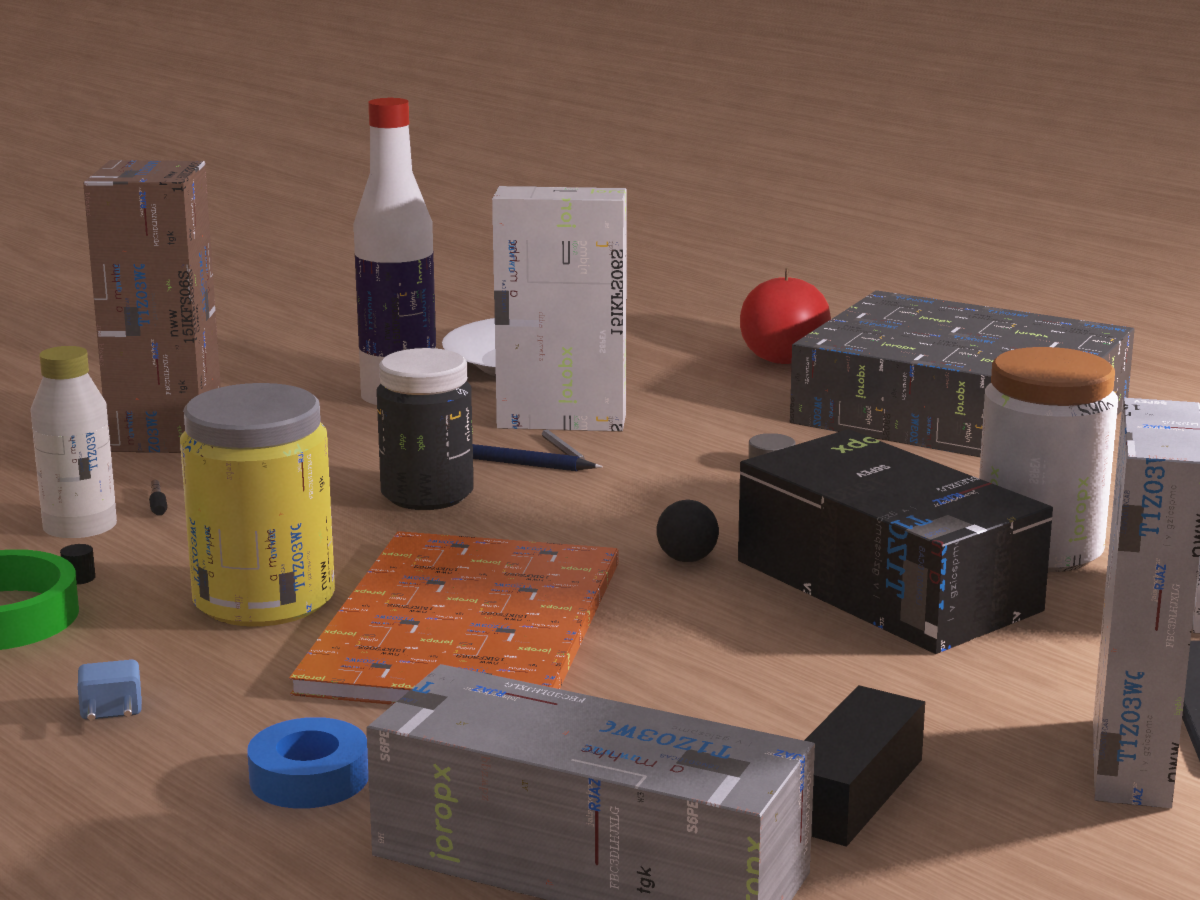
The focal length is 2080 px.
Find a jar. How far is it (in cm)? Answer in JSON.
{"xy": [257, 504], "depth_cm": 120.3}
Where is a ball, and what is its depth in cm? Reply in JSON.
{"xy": [687, 530], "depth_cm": 130.1}
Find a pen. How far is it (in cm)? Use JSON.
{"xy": [531, 458], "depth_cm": 147.7}
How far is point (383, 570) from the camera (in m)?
1.29
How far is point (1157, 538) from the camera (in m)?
0.99
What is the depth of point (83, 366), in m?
1.34
